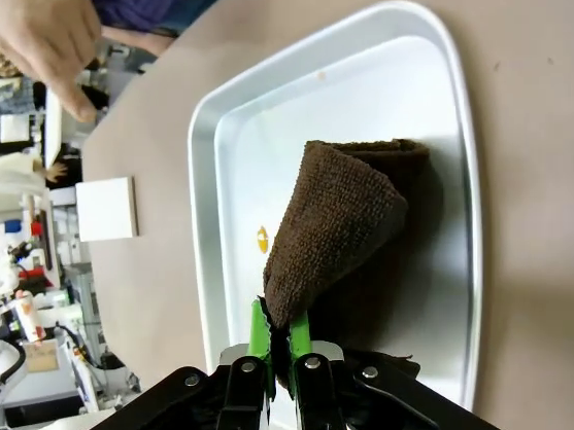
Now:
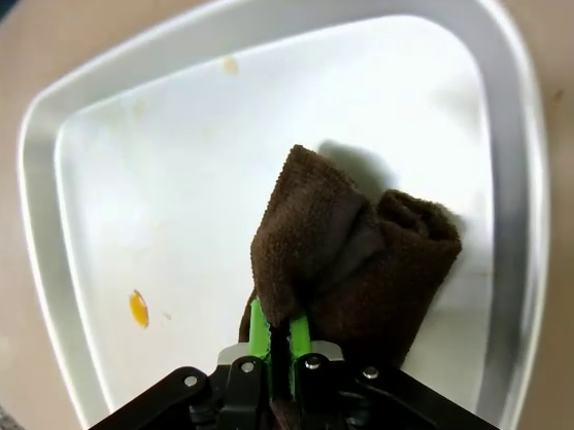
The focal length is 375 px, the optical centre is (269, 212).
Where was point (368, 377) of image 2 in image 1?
on the gripper
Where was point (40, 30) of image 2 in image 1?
[202, 56]
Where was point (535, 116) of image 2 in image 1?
[464, 77]
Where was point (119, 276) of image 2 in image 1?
[253, 221]
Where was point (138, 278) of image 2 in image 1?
[266, 220]
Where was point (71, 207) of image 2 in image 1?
[224, 176]
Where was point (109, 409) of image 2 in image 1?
[229, 337]
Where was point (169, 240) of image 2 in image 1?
[287, 189]
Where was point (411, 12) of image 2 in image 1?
[412, 32]
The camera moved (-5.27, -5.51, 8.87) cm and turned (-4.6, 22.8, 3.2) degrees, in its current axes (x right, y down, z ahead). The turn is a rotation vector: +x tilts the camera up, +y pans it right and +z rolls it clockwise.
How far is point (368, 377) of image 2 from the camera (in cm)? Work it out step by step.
In image 1: it moves with the camera, so can't triangulate
Estimated depth ≈ 8.9 cm
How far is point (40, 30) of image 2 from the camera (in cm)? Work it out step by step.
In image 1: (202, 56)
Lens distortion: too large to triangulate
Estimated depth ≈ 23.3 cm
